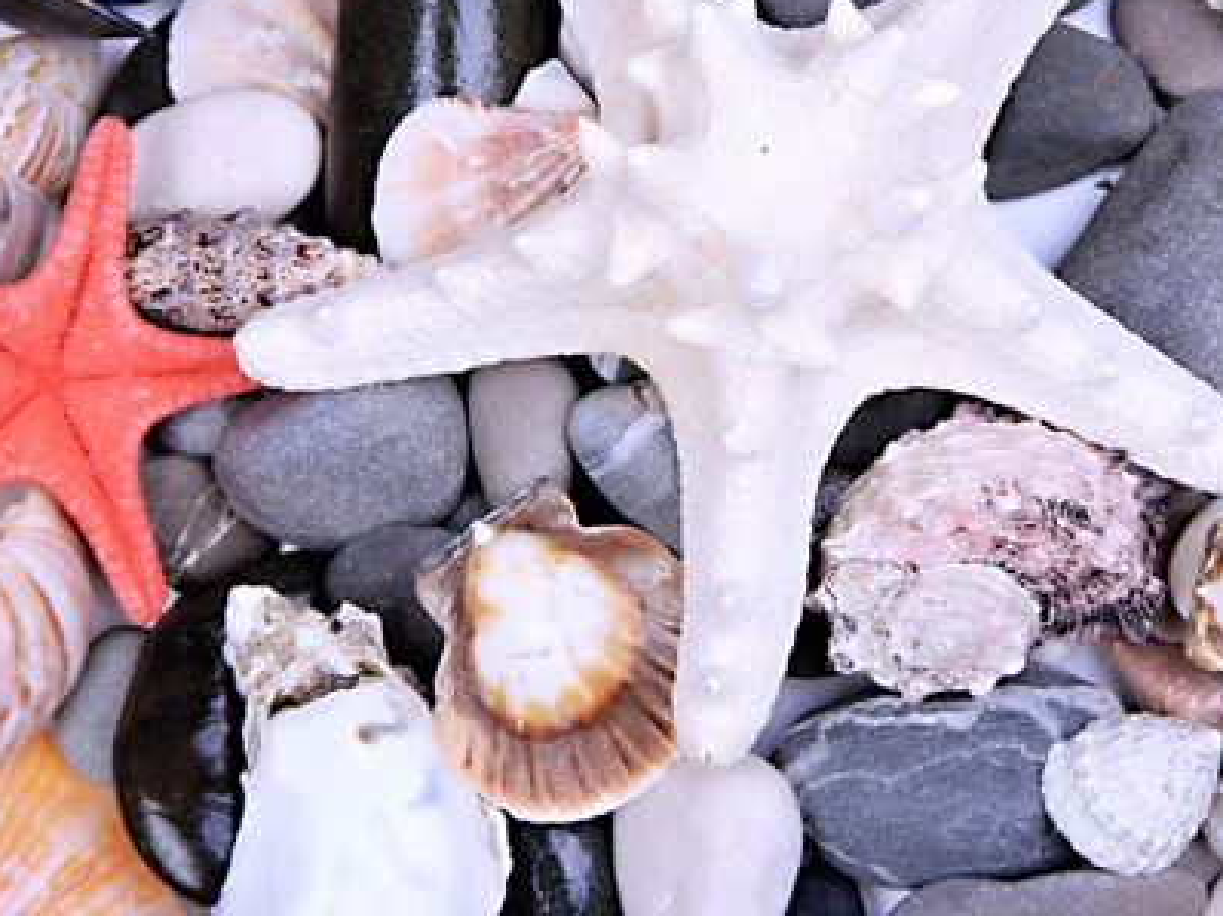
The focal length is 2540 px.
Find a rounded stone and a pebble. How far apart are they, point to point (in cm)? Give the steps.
Rounded stone: at (344, 461), depth ≈ 40.1 cm
Pebble: at (939, 779), depth ≈ 39.9 cm
Gap across the image ≈ 10.6 cm
Depth gap = 40.1 - 39.9 = 0.2 cm
Distance = √(gap across the image² + depth gap²) = √(10.6² + 0.2²) = 10.6 cm
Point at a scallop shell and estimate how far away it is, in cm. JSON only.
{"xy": [556, 657], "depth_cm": 39.2}
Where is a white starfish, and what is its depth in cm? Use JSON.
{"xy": [780, 234], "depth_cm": 36.3}
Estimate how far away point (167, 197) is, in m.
0.411
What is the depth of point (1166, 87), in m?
0.421
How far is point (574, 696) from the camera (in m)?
0.394
